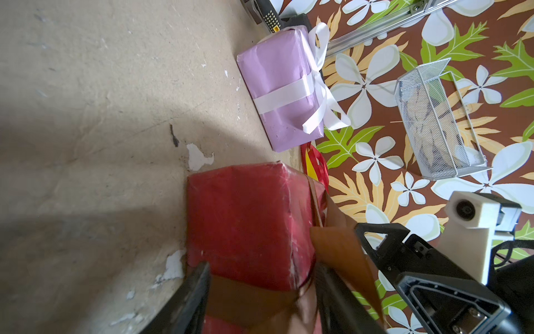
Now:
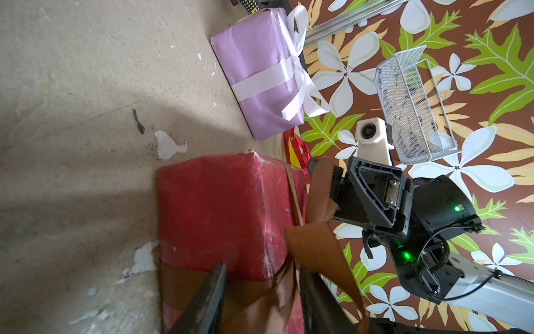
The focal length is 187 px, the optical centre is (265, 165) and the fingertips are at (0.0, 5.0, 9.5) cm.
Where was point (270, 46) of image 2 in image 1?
[293, 63]
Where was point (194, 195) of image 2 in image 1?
[223, 202]
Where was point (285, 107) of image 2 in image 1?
[305, 121]
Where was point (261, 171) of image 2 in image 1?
[288, 182]
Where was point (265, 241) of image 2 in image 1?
[292, 250]
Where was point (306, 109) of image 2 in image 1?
[326, 123]
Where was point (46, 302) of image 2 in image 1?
[94, 302]
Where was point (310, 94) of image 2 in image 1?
[330, 108]
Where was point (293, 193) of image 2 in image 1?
[315, 206]
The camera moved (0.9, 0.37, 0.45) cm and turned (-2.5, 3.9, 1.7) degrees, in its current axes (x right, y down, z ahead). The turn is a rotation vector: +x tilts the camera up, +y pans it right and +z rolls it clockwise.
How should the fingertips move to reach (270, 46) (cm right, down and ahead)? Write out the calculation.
Match in image 1: (293, 63)
Lens distortion: small
Without the rotation = (293, 63) rotated by (2.5, -3.9, -1.7) degrees = (277, 52)
Shift in x = 277 - 270 = 7 px, too small to triangulate
Depth: about 21.3 cm
Right of the camera: about 0.6 cm
Down from the camera: about -12.7 cm
From the fingertips = (right, down, depth) - fingertips = (0.6, -12.7, 21.3) - (0.0, 5.0, 9.5) = (0.6, -17.7, 11.8) cm
Would closing now pinch that exact spot? no
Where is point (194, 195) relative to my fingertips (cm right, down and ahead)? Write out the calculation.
Match in image 1: (223, 202)
Lens distortion: small
Without the rotation = (223, 202) rotated by (2.5, -3.9, -1.7) degrees = (211, 196)
Shift in x = 211 - 194 = 17 px
Pixels from centre = 211 - 265 = -54 px
Depth = (focal length * move right - pixels from centre * move ahead) / shift = (187 * 0.9 - (-54) * 0.45) / 17 = (168.3 - (-24.3)) / 17 = 192.6 / 17 = 11.3 cm
Right of the camera = (x - centre x) * depth / focal length = (194 - 265) * 11.3 / 187 = -4.3 cm
Down from the camera = (y - centre y) * depth / focal length = (195 - 165) * 11.3 / 187 = 1.8 cm
From the fingertips = (right, down, depth) - fingertips = (-4.3, 1.8, 11.3) - (0.0, 5.0, 9.5) = (-4.3, -3.2, 1.8) cm
Would closing now pinch that exact spot? no
